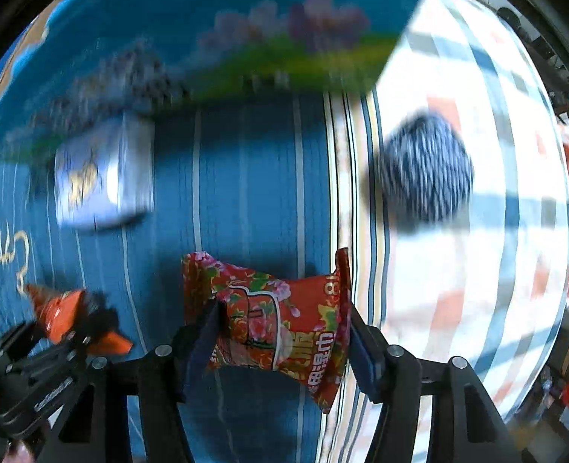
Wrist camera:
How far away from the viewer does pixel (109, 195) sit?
Around 4.7 in.
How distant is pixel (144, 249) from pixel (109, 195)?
Around 1.8 in.
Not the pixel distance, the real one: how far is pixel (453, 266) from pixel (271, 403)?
Around 6.6 in.
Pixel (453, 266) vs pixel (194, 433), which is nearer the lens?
Pixel (453, 266).
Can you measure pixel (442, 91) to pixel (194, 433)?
Around 14.6 in.
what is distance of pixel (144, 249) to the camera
Around 5.6 in.
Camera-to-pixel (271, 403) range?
Around 5.7 in.
